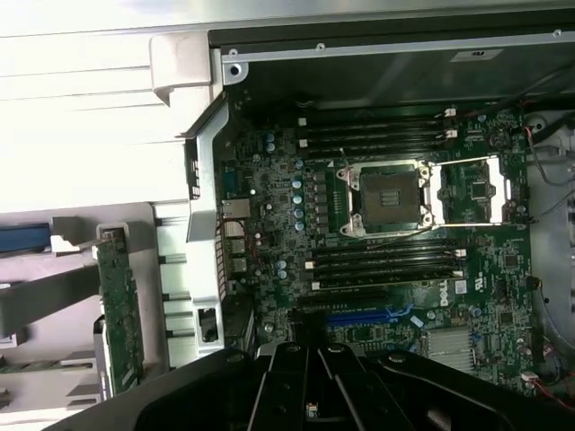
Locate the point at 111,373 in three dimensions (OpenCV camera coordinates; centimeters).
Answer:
(-14.6, 12.9, 29.3)

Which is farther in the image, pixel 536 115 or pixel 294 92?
pixel 536 115

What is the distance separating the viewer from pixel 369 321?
0.354 meters

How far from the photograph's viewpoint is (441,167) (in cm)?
34.1

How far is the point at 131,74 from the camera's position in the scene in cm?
36.3

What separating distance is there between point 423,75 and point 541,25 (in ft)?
0.262

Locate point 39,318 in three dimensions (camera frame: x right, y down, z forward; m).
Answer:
(-0.191, 0.076, 0.269)

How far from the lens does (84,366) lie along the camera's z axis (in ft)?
1.124

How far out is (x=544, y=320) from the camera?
1.187 ft

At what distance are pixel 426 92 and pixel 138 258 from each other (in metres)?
0.326

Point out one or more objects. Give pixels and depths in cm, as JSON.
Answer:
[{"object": "motherboard", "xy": [395, 268], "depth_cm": 35.4}, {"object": "green card", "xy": [118, 305], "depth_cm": 30.9}]

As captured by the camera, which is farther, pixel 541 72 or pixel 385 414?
pixel 541 72

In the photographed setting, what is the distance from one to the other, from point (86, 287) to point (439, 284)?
0.352 meters

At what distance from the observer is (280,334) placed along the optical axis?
357 mm

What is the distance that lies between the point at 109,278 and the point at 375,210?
0.824 ft

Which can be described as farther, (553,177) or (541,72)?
(553,177)

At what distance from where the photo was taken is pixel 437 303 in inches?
14.11

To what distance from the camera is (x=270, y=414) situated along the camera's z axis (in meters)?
0.073
